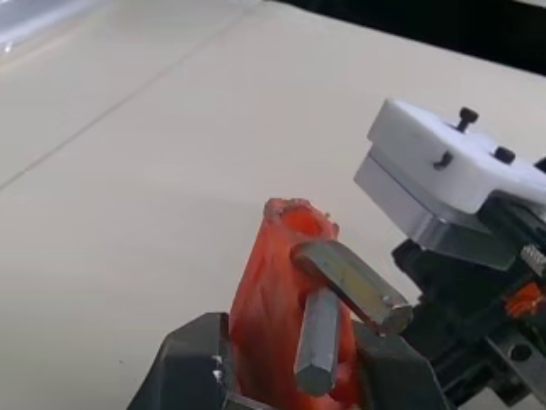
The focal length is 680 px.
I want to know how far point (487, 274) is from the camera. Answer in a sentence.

In camera coordinates, point (487, 274) has a depth of 18.6 cm.

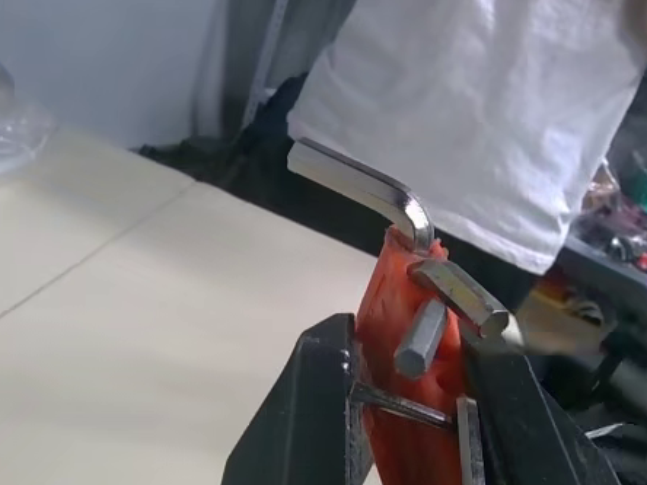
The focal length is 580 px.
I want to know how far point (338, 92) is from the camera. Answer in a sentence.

In camera coordinates, point (338, 92) has a depth of 68.9 cm.

